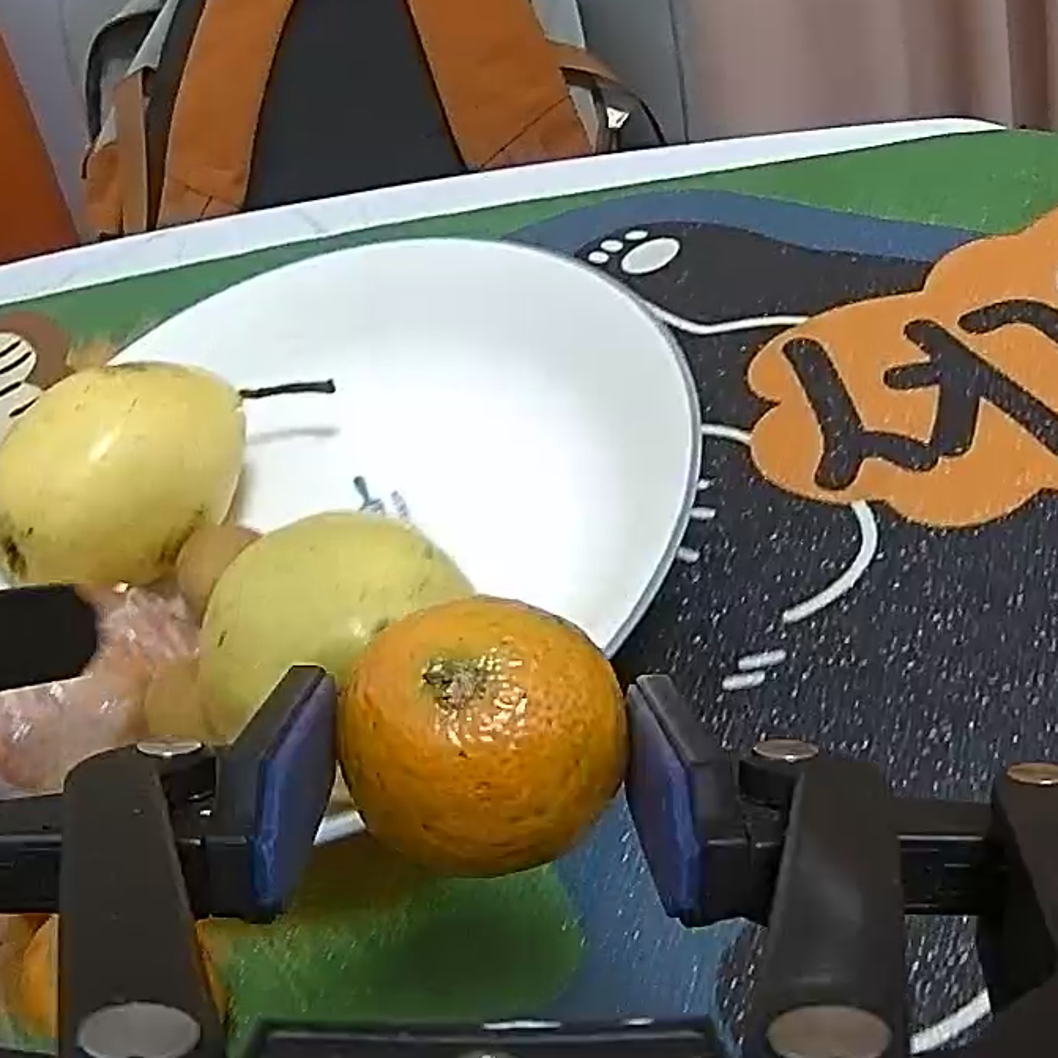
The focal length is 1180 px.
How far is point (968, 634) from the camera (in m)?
0.250
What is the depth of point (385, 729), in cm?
13.0
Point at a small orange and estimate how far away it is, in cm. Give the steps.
Location: (483, 721)
Opposite edges: (481, 598), (481, 875)
Size in the image = 875 − 598 = 277 px
Actual size ≈ 3.3 cm
Depth = focal length × actual size ÷ size in the image = 1180 × 3.3 ÷ 277 = 14.1 cm
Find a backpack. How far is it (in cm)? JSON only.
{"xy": [352, 30], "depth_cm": 68.7}
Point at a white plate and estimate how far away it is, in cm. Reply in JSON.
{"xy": [517, 407], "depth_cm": 33.0}
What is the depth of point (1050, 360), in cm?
30.3
